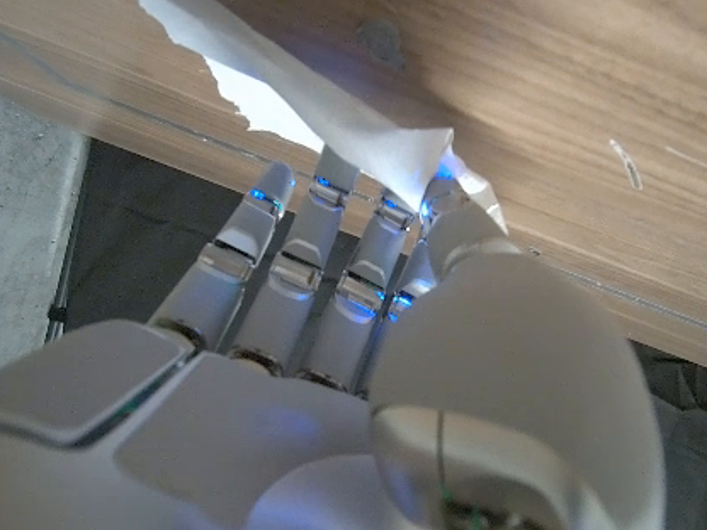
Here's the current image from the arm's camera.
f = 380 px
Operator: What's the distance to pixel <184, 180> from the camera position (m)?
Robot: 0.691 metres
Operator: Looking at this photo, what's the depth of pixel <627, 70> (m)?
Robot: 0.101 metres
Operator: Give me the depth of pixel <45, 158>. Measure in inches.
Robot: 25.1 inches
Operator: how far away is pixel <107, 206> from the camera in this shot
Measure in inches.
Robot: 27.9 inches
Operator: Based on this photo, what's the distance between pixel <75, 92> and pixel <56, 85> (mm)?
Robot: 16 millimetres
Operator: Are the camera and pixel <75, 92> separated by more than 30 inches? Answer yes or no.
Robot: no
